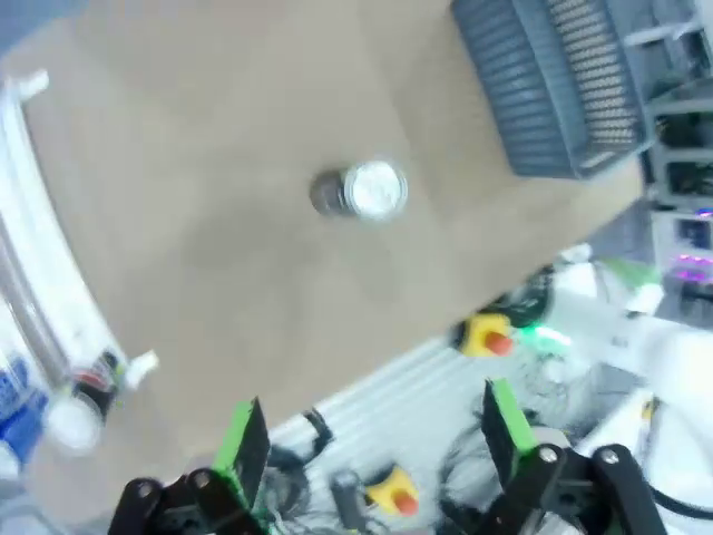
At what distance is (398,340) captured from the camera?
0.535 m

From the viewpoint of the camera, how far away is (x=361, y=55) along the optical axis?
435 millimetres

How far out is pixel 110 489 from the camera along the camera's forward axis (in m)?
0.418

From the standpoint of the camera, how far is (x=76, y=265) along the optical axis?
14.34 inches

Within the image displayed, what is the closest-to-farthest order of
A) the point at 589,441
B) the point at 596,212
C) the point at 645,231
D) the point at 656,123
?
the point at 596,212 < the point at 589,441 < the point at 656,123 < the point at 645,231

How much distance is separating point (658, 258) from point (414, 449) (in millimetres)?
2659

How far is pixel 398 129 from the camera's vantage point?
47.3cm

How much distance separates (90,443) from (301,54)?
0.456m

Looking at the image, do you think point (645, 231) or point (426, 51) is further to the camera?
point (645, 231)

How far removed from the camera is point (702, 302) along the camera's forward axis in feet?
8.360

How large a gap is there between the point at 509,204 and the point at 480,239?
0.073 m

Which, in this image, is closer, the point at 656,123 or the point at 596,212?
the point at 596,212

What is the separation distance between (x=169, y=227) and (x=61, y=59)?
25.0 centimetres

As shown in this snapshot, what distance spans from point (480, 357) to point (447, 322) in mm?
263

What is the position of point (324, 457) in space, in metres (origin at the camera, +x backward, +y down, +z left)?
(-0.691, 0.310, 0.072)

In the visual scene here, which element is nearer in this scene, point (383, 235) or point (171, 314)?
point (171, 314)

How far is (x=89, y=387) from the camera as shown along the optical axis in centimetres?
30.0

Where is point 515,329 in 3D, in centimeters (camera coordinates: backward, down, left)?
(-78.9, 8.5, -31.2)

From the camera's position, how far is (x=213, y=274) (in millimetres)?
429

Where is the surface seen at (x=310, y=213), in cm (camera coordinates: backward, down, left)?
(-45.6, -8.6, 6.2)

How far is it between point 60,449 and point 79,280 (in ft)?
0.761

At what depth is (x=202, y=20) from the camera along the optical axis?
0.359 m

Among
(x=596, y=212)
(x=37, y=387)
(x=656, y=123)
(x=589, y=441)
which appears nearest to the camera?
(x=37, y=387)
